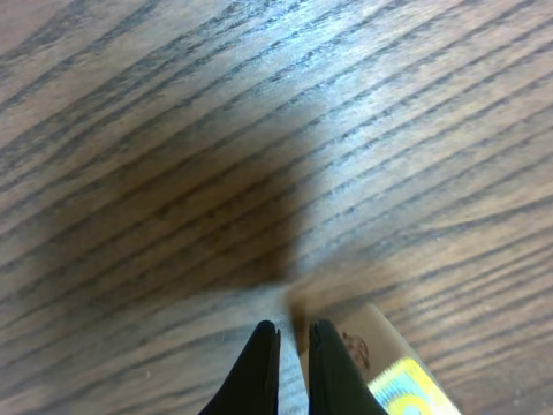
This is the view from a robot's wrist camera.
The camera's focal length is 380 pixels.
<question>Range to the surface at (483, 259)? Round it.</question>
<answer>12 cm</answer>
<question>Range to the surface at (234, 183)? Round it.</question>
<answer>11 cm</answer>
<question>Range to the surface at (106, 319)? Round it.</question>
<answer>11 cm</answer>
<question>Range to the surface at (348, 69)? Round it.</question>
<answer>10 cm</answer>
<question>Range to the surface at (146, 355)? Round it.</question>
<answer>11 cm</answer>
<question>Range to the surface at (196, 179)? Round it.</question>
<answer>10 cm</answer>
